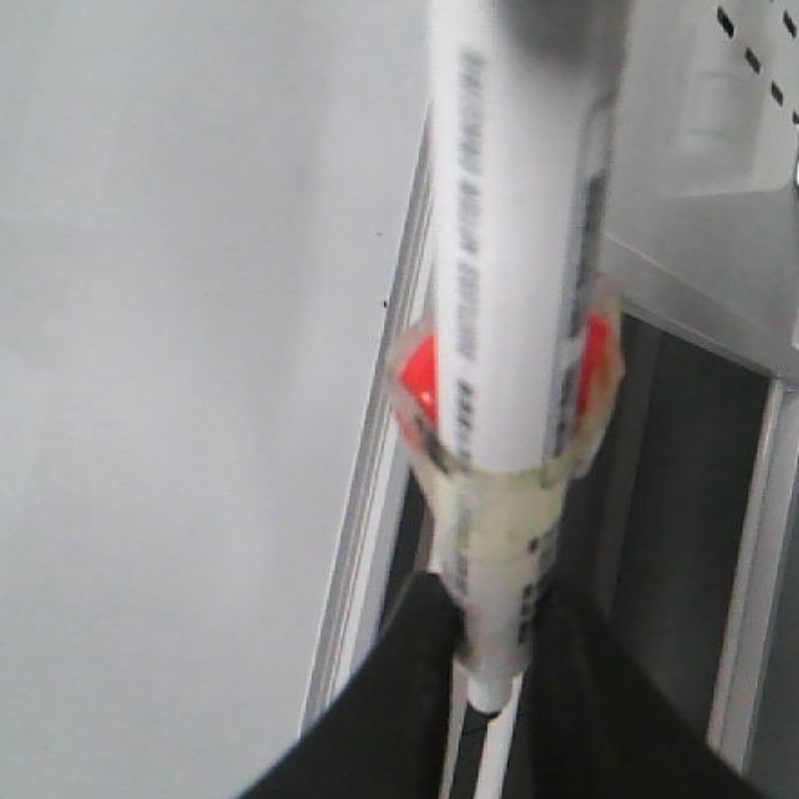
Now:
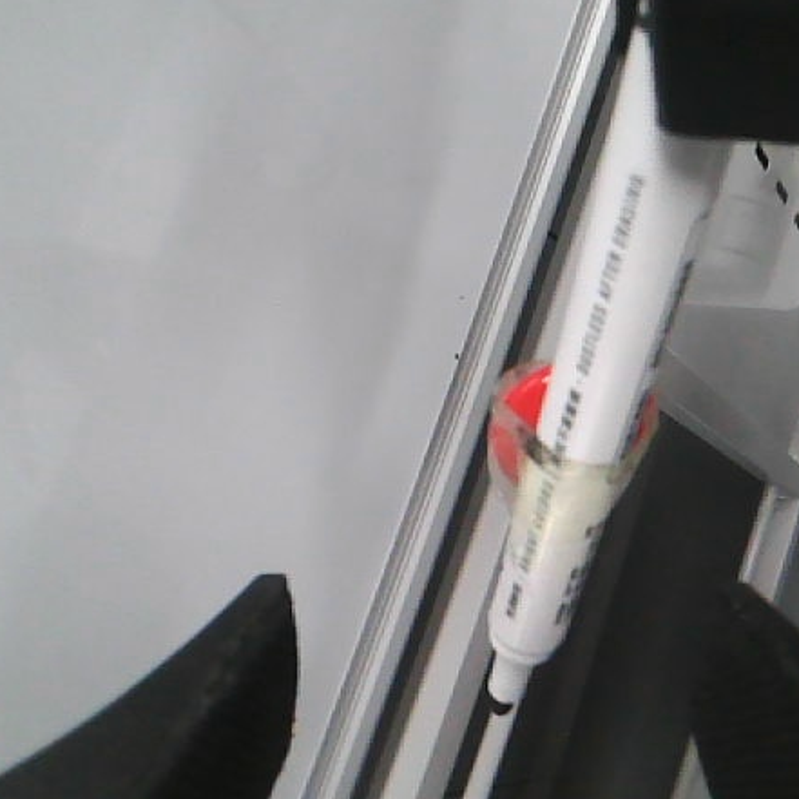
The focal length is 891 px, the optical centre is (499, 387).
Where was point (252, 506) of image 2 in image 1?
[152, 516]
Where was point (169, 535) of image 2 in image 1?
[46, 569]
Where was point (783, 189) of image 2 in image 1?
[754, 57]
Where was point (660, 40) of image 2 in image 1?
moved
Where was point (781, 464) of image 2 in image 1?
[785, 357]
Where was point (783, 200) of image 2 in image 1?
[756, 69]
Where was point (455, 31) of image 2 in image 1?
out of view
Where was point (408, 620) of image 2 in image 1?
[373, 604]
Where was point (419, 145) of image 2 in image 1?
[294, 56]
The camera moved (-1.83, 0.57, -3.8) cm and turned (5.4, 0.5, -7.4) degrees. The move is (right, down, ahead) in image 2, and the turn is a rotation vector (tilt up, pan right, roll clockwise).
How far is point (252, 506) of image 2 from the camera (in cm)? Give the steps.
Match in image 1: (152, 516)
Lens distortion: small
Corrected for the turn = (152, 516) rotated by (-5.4, -0.5, 7.4) degrees = (118, 556)
Shift in x = 118 - 252 = -134 px
Pixels from centre = 118 - 499 = -381 px
Depth = (focal length × move right - pixels from centre × move ahead) / shift = (891 × (-1.83) - (-381) × (-3.8)) / (-134) = (-1630.53 - 1447.8) / (-134) = -3078.33 / (-134) = 23.0 cm
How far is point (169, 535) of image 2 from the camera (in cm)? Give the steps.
Match in image 1: (46, 569)
Lens distortion: small
Corrected for the turn = (46, 569) rotated by (-5.4, -0.5, 7.4) degrees = (1, 597)
Shift in x = 1 - 169 = -168 px
Pixels from centre = 1 - 499 = -498 px
Depth = (focal length × move right - pixels from centre × move ahead) / shift = (891 × (-1.83) - (-498) × (-3.8)) / (-168) = (-1630.53 - 1892.4) / (-168) = -3522.93 / (-168) = 21.0 cm
